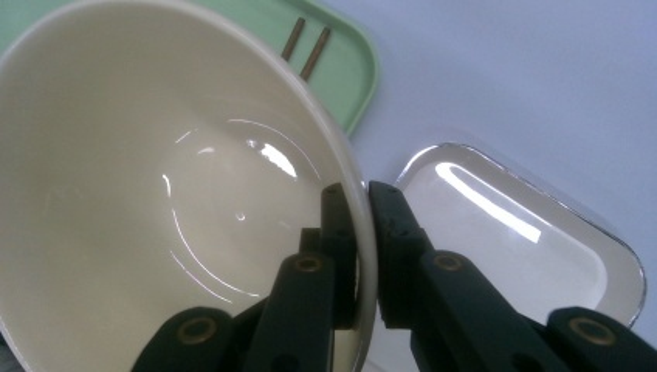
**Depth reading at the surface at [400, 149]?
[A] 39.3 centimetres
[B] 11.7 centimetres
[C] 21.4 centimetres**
[C]

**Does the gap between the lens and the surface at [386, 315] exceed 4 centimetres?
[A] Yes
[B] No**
[A]

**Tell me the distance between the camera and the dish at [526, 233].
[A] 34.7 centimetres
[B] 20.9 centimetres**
[B]

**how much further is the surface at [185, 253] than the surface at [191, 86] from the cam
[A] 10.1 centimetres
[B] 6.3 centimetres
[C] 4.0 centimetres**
[C]

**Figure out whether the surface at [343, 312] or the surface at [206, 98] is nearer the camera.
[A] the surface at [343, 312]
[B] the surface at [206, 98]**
[A]

